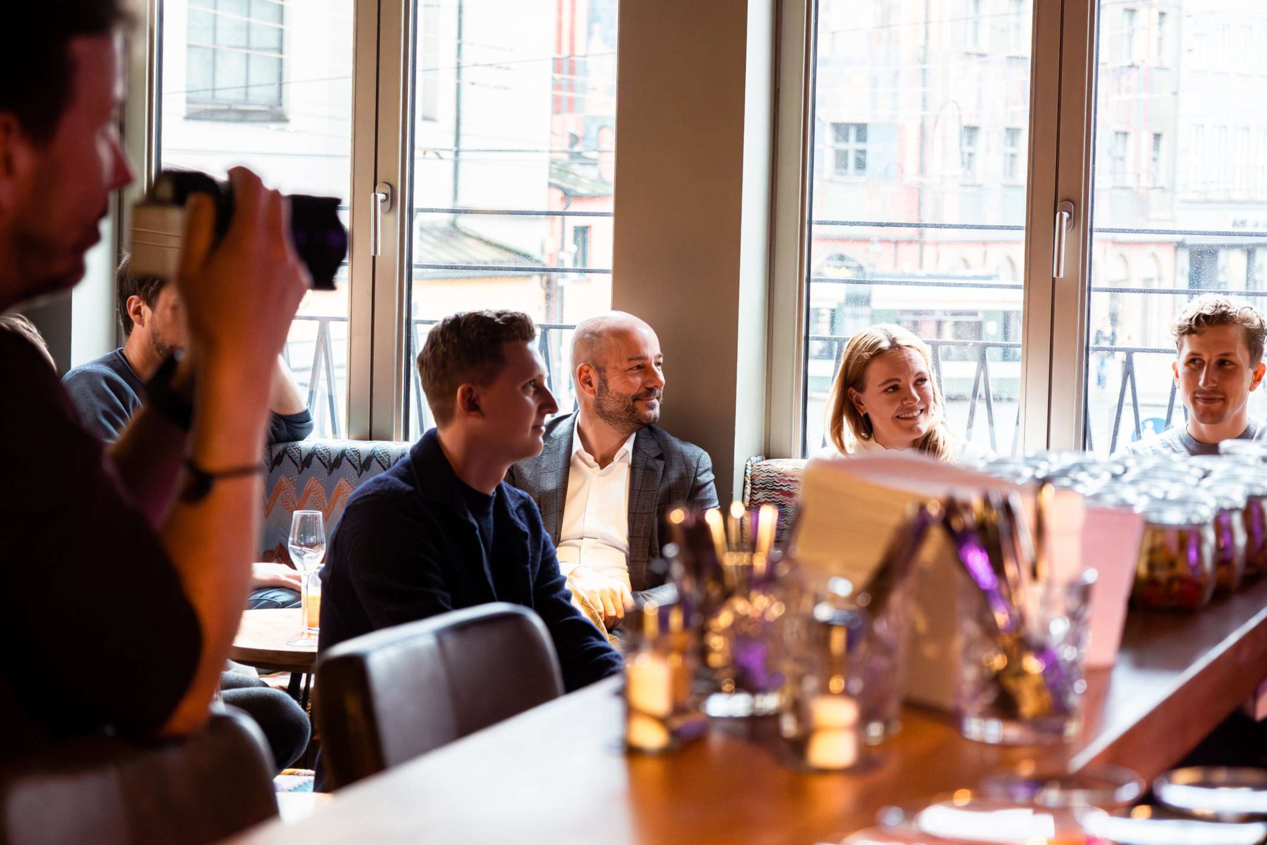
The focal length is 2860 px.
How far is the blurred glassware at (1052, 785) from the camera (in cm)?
188.1
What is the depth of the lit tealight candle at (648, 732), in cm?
220.0
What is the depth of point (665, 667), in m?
2.206
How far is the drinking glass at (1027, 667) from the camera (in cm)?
226.9
